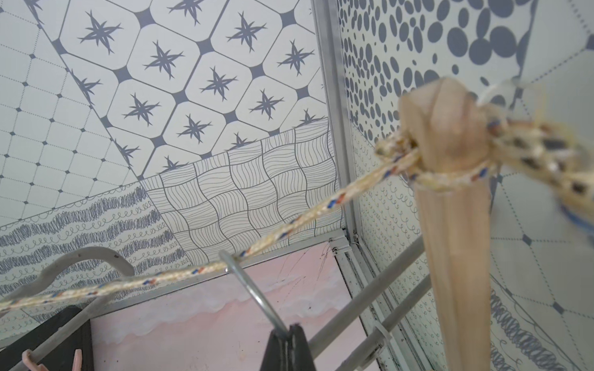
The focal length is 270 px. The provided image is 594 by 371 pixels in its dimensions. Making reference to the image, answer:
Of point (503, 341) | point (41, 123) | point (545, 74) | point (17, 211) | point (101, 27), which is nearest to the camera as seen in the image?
point (545, 74)

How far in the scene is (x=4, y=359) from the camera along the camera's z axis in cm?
48.6

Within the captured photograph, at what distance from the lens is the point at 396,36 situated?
0.272 m

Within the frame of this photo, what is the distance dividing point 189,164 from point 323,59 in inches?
11.86

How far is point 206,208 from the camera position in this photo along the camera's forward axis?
1.844 ft

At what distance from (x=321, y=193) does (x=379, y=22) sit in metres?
0.367

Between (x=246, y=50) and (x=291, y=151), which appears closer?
(x=246, y=50)

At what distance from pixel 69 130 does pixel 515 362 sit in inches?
25.16

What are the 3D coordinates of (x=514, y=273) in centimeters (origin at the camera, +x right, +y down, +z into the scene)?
(15.9, 6.0, 20.5)

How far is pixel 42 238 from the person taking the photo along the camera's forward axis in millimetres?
513

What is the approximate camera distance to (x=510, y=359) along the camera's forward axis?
240mm

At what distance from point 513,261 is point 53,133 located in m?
0.621

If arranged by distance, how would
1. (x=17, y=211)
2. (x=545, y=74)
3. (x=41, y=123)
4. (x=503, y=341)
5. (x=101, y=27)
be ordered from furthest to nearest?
(x=17, y=211) > (x=41, y=123) > (x=101, y=27) > (x=503, y=341) > (x=545, y=74)

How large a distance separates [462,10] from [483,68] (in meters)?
0.039

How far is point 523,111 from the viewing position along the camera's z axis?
16.2 centimetres

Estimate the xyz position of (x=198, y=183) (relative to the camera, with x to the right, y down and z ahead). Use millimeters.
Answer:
(-200, -4, 528)

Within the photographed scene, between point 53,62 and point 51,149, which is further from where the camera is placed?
point 51,149

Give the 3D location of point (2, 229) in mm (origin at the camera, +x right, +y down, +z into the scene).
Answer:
(-575, 79, 486)

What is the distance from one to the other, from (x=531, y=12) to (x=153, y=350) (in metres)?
0.671

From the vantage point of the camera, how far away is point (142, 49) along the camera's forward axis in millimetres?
399

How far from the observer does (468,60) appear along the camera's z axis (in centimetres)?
19.1

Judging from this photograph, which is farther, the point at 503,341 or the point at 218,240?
the point at 218,240

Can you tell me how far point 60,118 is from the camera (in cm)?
41.7
